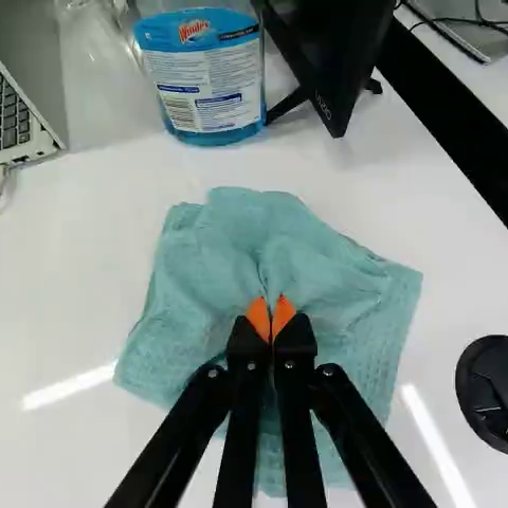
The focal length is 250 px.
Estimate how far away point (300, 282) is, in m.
0.207
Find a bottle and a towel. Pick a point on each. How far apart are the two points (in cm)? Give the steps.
Bottle: pixel (204, 91), depth ~ 22.1 cm
Towel: pixel (220, 248), depth ~ 21.1 cm
Gap across the image ~ 13.9 cm
Depth gap = 22.1 - 21.1 = 1.0 cm
Distance = sqrt(gap across the image**2 + depth gap**2) = sqrt(13.9**2 + 1.0**2) = 13.9 cm
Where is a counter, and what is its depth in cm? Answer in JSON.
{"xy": [40, 286], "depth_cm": 22.5}
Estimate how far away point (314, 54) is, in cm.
21.6
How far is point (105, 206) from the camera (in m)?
0.254
